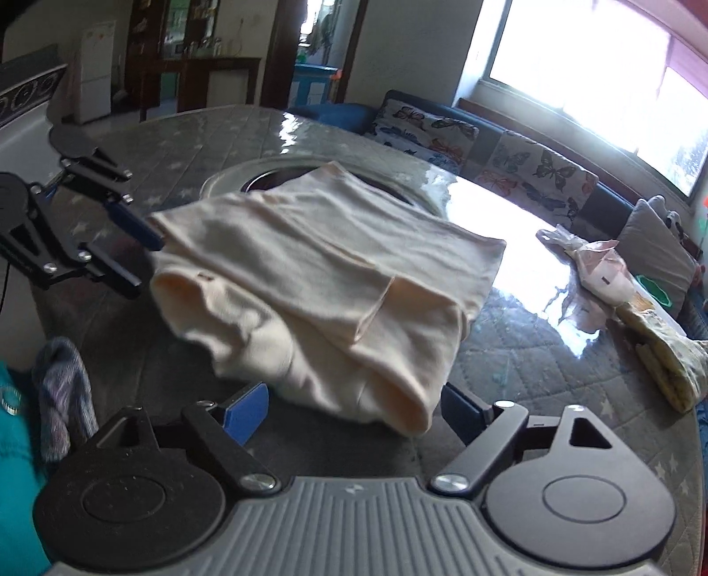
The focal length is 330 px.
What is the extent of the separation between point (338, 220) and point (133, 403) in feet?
0.91

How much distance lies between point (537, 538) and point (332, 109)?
1.90 metres

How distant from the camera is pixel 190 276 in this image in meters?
0.20

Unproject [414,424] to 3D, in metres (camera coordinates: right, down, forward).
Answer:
(0.035, 0.068, 0.179)

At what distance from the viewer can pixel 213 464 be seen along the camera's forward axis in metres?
0.06

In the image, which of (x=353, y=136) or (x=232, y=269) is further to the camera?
(x=353, y=136)

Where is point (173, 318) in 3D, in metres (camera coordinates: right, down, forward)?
(-0.121, 0.008, 0.198)

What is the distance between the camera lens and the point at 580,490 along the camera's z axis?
0.05 metres

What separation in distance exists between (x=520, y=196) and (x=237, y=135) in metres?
1.55

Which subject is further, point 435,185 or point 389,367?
point 435,185

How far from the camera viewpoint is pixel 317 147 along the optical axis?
1.867ft

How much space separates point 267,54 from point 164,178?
267.7cm

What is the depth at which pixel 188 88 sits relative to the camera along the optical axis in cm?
221.2

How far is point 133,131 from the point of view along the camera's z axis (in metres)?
0.52

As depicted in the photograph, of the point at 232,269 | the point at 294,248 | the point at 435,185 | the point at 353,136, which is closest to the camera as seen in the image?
the point at 232,269

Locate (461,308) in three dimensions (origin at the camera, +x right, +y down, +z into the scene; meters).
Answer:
(0.082, 0.001, 0.243)

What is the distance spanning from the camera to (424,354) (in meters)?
0.21

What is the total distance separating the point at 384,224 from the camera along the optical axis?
37.7cm

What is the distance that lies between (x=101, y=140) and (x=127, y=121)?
11.743 ft

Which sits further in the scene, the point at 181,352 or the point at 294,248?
the point at 294,248

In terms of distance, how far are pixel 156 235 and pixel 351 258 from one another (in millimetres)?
162

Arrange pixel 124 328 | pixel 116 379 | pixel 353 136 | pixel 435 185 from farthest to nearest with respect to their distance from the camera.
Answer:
pixel 353 136, pixel 435 185, pixel 124 328, pixel 116 379

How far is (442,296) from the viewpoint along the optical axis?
24.8 centimetres
